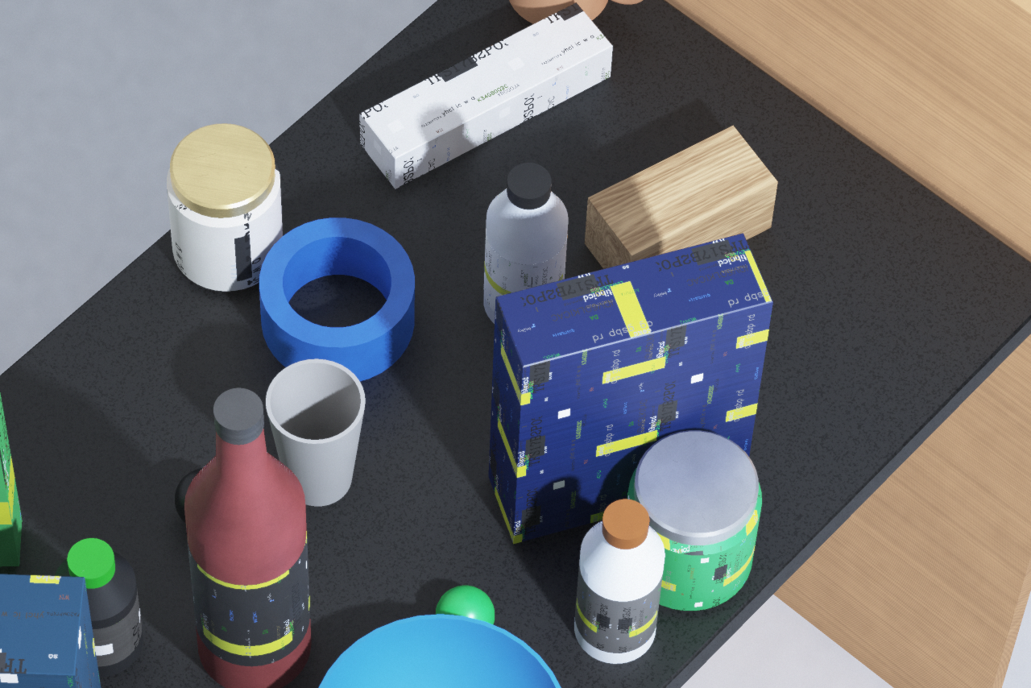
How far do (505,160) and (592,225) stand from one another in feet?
0.344

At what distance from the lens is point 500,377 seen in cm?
243.5

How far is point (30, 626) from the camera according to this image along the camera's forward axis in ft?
7.476

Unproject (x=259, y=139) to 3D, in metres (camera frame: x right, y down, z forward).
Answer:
(-0.178, -0.142, 2.591)

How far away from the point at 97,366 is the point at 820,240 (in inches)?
20.69

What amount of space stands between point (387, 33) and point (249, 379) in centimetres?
124.0

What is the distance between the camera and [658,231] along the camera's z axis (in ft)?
8.585

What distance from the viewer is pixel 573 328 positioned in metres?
2.369

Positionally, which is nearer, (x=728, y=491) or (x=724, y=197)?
(x=728, y=491)

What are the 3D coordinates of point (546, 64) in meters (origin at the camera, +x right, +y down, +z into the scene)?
(0.023, -0.204, 2.716)

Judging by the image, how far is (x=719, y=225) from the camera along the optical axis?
264.5cm

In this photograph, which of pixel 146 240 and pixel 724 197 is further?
pixel 146 240

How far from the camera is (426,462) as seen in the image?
2578mm

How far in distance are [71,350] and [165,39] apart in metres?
1.212

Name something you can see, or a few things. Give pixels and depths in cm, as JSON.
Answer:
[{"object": "box", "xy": [485, 95], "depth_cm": 269.9}]

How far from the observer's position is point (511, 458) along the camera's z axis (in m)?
2.469

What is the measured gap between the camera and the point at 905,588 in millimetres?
3270

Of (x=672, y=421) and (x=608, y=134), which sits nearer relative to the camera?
(x=672, y=421)
